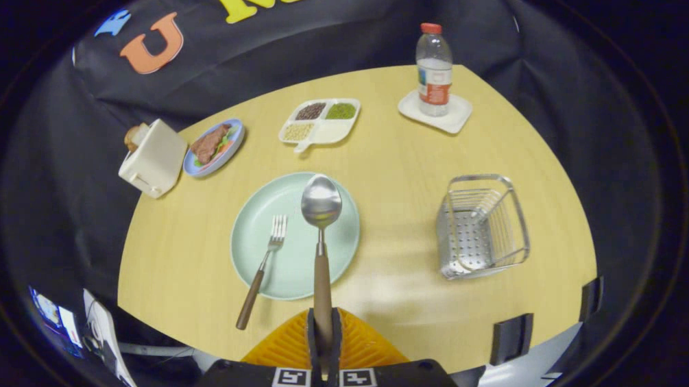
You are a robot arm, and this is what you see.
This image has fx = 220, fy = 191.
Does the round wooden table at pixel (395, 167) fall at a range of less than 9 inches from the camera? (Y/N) N
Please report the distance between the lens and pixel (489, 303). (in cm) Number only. 19.7
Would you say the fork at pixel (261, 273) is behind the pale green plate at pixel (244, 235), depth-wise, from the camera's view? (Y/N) N
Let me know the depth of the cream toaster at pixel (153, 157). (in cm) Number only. 39.6
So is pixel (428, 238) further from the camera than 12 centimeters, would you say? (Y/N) Y
